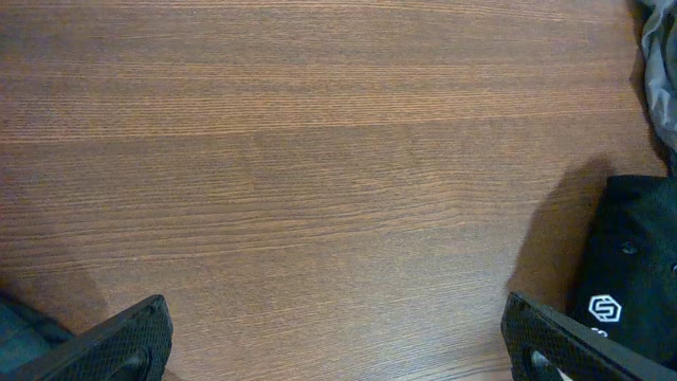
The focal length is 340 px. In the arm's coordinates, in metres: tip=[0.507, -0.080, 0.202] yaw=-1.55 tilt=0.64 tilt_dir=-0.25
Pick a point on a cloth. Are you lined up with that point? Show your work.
Cloth: at (624, 295)
Spot straight below the gripper: (289, 267)
Gap right in the picture: about 0.306 m
Gap up in the picture: about -0.023 m
Picture right, in the arm's axes = (cos(yaw), sin(yaw)) = (cos(-1.55), sin(-1.55)) = (0.021, -1.000)
Picture up, in the arm's axes = (-sin(yaw), cos(yaw)) = (1.000, 0.021)
Move = gap right * picture right + gap up * picture up = 0.306 * (0.021, -1.000) + (-0.023) * (1.000, 0.021) = (-0.017, -0.306) m
New position = tip + move = (0.507, -0.080) + (-0.017, -0.306) = (0.490, -0.386) m
Length of the move = sqrt((-0.017)^2 + (-0.306)^2) = 0.306 m
Lined up (within 0.02 m)? 0.306 >= 0.02, so no
